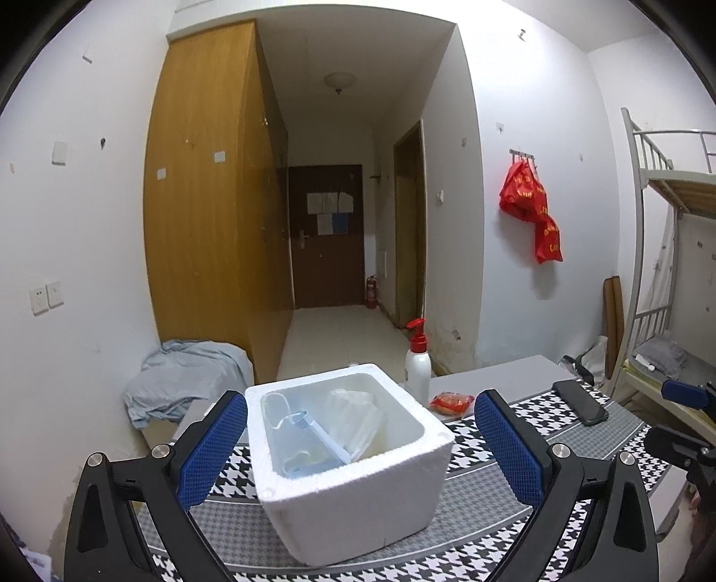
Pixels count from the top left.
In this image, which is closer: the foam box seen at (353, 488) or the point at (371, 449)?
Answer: the foam box seen at (353, 488)
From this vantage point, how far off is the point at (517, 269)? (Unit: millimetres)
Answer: 1417mm
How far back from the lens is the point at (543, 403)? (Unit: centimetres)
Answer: 47.4cm
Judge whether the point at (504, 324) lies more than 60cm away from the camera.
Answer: yep
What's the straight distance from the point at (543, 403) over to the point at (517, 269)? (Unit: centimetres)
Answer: 116.7cm
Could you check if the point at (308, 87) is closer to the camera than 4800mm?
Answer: yep
